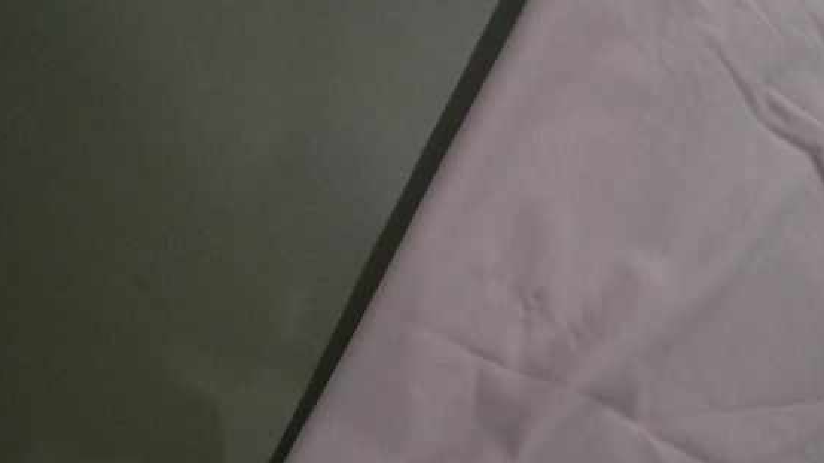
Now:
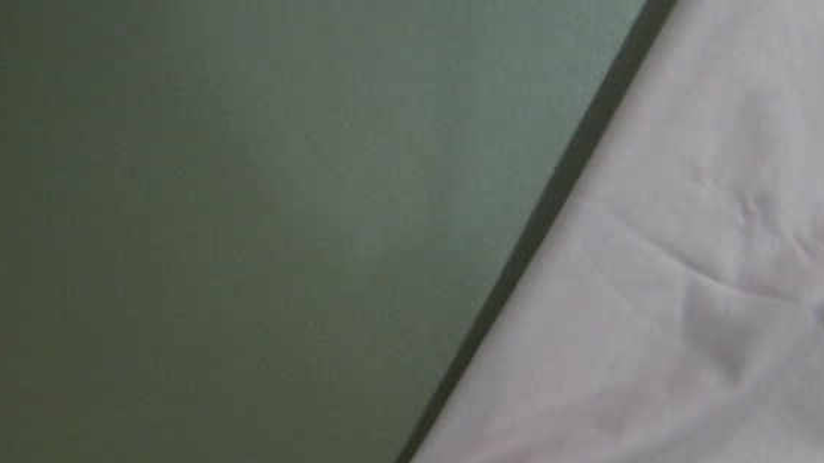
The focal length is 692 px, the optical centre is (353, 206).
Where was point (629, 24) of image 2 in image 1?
[418, 154]
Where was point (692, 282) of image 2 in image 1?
[481, 368]
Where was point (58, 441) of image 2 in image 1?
out of view
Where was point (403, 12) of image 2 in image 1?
[216, 158]
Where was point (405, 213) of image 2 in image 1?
[223, 333]
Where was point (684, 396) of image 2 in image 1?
out of view
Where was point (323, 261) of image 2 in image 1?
[150, 381]
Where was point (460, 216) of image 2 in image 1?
[273, 331]
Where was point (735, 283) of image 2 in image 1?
[517, 368]
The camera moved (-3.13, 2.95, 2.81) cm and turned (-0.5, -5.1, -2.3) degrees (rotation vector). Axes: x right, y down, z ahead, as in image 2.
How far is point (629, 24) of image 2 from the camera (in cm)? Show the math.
Same point in image 1: (418, 154)
Lens distortion: small
With the camera's turn undone = (418, 154) rotated by (0.5, 5.1, 2.3) degrees = (483, 151)
Parallax in x = 483 - 629 = -146 px
Pixels from centre = 483 - 353 = 130 px
Depth = (focal length × move right - pixels from centre × move ahead) / parallax = (692 × (-3.13) - 130 × 2.81) / (-146) = (-2165.96 - 365.3) / (-146) = -2531.26 / (-146) = 17.3 cm
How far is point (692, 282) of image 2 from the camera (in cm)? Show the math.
Same point in image 1: (481, 368)
Lens distortion: small
With the camera's turn undone = (481, 368) rotated by (0.5, 5.1, 2.3) degrees = (539, 371)
Parallax in x = 539 - 692 = -153 px
Pixels from centre = 539 - 353 = 186 px
Depth = (focal length × move right - pixels from centre × move ahead) / parallax = (692 × (-3.13) - 186 × 2.81) / (-153) = (-2165.96 - 522.66) / (-153) = -2688.62 / (-153) = 17.6 cm
